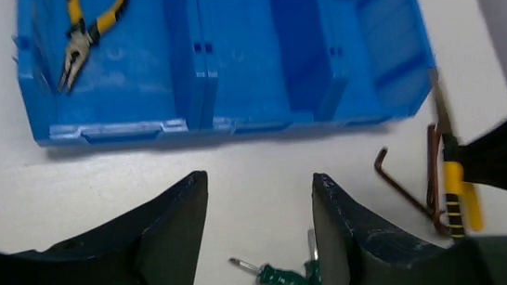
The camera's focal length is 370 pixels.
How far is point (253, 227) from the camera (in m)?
0.439
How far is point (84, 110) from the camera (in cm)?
39.3
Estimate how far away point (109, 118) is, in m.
0.400
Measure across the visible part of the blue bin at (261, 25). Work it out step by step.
Real size ≈ 45.1 cm
Edges: (18, 29), (423, 26)
Size in the image = √((423 - 18)² + (29 - 26)²) = 405 px
